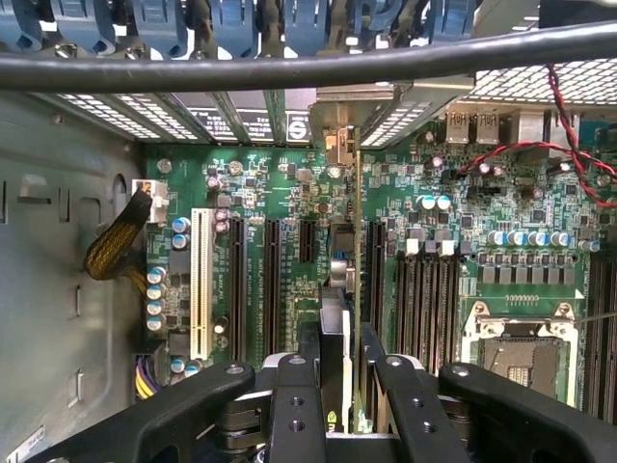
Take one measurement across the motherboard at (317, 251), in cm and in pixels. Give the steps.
True size ≈ 27.4 cm
Endpoints: (147, 242), (589, 266)
Size in the image = sqrt((589 - 147)^2 + (266 - 242)^2) = 443 px
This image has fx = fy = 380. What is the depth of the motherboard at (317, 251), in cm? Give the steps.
Distance from the camera = focal length * true size / size in the image = 380 * 27.4 / 443 = 23.5 cm
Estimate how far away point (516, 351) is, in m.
0.235
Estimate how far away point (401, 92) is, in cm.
12.5
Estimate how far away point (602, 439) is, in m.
0.074
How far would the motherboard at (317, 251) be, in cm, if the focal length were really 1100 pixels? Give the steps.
Distance from the camera = focal length * true size / size in the image = 1100 * 27.4 / 443 = 68.0 cm
